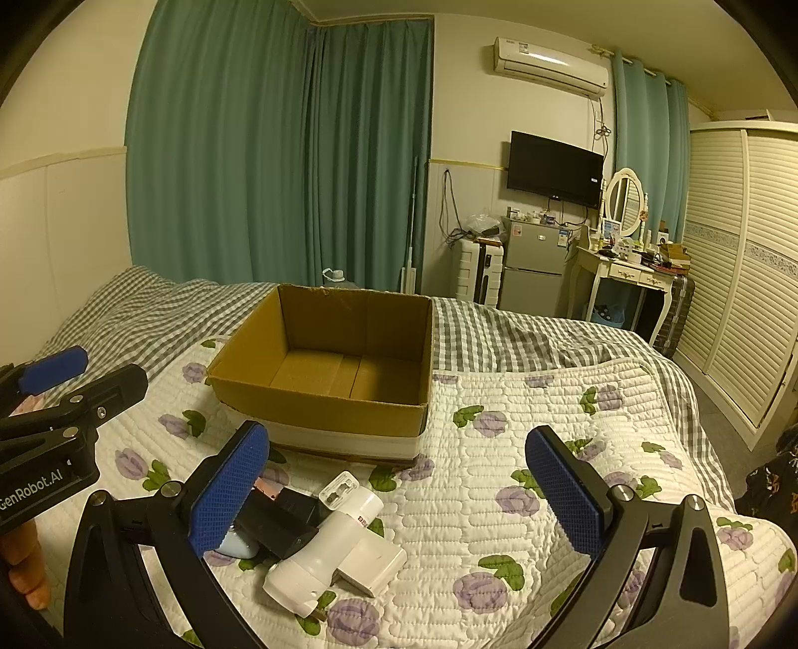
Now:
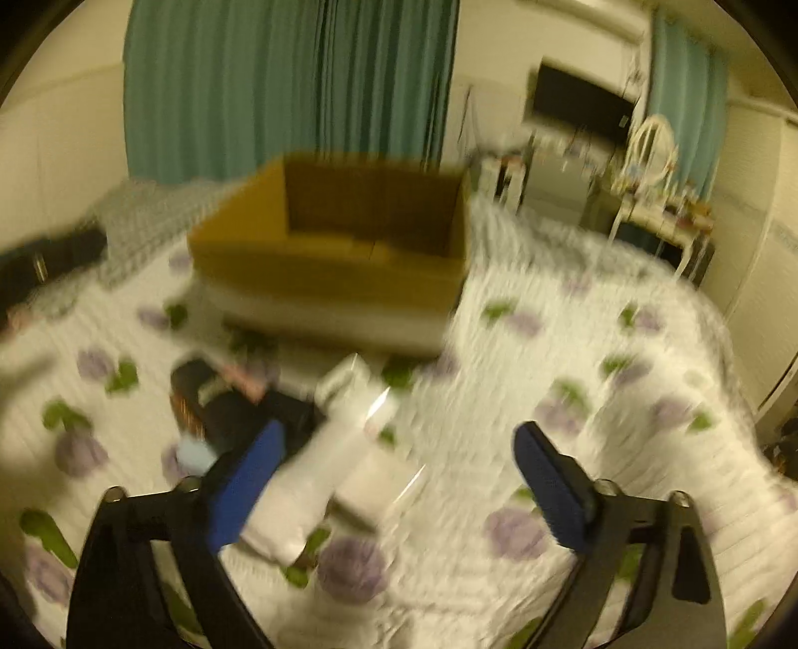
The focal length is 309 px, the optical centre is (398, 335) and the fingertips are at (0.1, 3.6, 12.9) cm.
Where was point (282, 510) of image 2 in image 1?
[299, 580]
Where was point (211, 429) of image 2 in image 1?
[240, 525]
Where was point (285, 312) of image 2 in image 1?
[288, 434]
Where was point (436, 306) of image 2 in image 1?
[407, 428]
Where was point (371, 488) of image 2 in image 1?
[365, 564]
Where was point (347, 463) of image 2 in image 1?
[346, 546]
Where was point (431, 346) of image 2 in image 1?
[407, 457]
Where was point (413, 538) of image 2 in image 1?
[398, 599]
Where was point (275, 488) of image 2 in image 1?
[293, 565]
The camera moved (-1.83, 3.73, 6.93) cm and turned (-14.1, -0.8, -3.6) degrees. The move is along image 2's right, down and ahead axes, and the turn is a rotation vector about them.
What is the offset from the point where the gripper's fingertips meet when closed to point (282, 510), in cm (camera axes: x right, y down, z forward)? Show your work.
In image 1: (299, 580)
Lens distortion: too large to triangulate
Depth by eye ≈ 13.8 cm
Right of the camera ≈ -6.2 cm
Down from the camera ≈ 9.4 cm
Offset = (right, down, depth) - fingertips = (-6.2, 9.4, 13.8) - (0.1, 3.6, 12.9) = (-6.3, 5.8, 0.9) cm
Is that point where the fingertips would close? no
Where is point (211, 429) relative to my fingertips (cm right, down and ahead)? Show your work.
In image 1: (240, 525)
Lens distortion: too large to triangulate
Depth by eye ≈ 17.1 cm
Right of the camera ≈ -12.5 cm
Down from the camera ≈ 6.3 cm
Offset = (right, down, depth) - fingertips = (-12.5, 6.3, 17.1) - (0.1, 3.6, 12.9) = (-12.6, 2.7, 4.2) cm
Is that point where the fingertips would close? no
